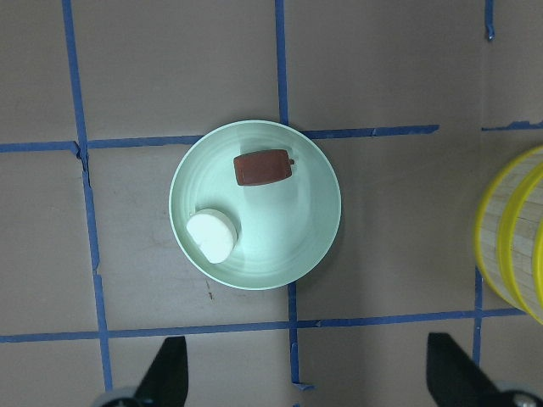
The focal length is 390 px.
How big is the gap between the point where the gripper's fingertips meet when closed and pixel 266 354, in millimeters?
375

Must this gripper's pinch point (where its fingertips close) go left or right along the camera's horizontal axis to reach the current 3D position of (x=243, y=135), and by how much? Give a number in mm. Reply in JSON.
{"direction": "left", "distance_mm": 48}

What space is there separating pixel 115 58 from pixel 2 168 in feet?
0.62

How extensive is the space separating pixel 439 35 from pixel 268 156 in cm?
24.9

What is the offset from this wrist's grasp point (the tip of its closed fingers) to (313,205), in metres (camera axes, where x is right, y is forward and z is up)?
(0.036, 0.315, 0.057)

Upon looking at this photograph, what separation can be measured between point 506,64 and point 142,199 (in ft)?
1.52

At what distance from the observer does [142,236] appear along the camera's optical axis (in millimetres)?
482

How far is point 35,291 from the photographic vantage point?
48.7 centimetres

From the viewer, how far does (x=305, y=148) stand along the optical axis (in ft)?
1.49

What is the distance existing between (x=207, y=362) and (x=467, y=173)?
0.40 m

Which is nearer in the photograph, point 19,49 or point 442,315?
point 19,49

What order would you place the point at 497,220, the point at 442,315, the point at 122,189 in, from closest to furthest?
1. the point at 497,220
2. the point at 122,189
3. the point at 442,315

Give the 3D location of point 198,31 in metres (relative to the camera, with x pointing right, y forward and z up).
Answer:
(-0.086, 0.448, 0.198)

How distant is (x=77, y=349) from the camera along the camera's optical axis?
0.50 metres

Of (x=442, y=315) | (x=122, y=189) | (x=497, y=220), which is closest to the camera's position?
(x=497, y=220)

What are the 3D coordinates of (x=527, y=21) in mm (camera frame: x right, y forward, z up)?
(297, 459, 216)

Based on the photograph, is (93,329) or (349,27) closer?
(349,27)

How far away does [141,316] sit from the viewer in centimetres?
49.6

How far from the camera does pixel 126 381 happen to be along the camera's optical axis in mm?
508

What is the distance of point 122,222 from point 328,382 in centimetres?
33.5

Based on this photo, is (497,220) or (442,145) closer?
(497,220)

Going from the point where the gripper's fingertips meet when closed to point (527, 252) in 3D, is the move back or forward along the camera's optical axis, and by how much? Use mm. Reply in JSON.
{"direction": "forward", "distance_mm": 225}

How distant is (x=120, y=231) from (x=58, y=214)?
75 millimetres

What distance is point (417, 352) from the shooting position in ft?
1.69

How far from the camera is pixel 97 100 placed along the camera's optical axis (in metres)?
0.46

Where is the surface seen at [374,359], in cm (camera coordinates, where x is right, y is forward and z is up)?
(13.2, 51.4, -20.2)

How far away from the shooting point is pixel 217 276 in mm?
466
